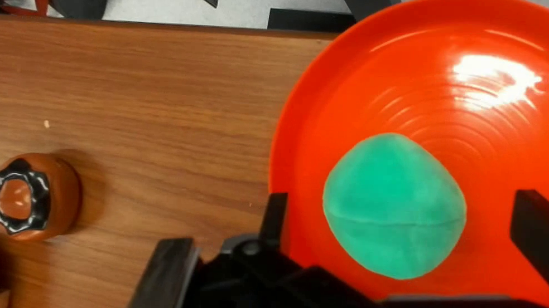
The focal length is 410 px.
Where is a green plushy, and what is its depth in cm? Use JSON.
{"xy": [394, 206], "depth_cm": 17.4}
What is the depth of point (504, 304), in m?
0.095
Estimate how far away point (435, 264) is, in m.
0.181
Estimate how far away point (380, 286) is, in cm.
23.0
